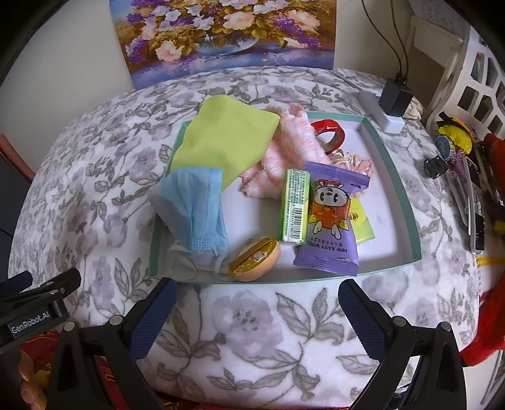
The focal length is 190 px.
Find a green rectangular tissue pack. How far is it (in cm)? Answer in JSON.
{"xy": [292, 207], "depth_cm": 15.9}
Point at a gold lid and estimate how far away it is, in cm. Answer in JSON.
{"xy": [252, 260], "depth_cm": 15.9}
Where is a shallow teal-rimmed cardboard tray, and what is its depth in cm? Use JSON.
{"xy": [407, 202], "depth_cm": 18.3}
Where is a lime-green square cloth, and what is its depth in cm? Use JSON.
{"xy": [220, 139], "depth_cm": 17.9}
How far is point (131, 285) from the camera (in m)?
0.194
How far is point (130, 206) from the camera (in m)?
0.241
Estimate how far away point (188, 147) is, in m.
0.174
